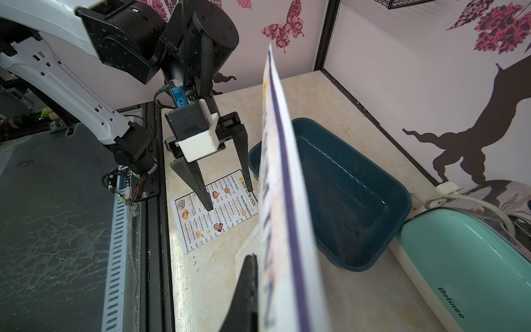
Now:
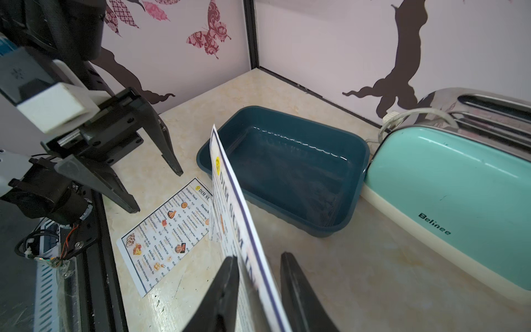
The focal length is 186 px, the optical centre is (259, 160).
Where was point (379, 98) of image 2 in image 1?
[442, 150]
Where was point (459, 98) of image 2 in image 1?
[528, 202]
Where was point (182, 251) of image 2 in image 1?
[219, 229]
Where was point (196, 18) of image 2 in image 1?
[277, 10]
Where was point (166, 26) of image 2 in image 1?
[248, 14]
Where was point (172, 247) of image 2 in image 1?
[212, 223]
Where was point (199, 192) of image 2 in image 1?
[241, 184]
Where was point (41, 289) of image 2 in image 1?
[116, 218]
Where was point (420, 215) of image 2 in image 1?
[440, 288]
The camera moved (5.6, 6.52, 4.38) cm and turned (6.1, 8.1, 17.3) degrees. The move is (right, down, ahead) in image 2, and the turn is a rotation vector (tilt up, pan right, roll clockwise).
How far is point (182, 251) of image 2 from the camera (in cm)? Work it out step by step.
Match in image 1: (219, 229)
Lens distortion: small, but non-square pixels can throw off triangulation
Estimated depth ~ 38.1 cm
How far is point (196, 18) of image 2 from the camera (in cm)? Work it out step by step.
Match in image 1: (277, 10)
Lens distortion: small, but non-square pixels can throw off triangulation
Estimated depth ~ 68.2 cm
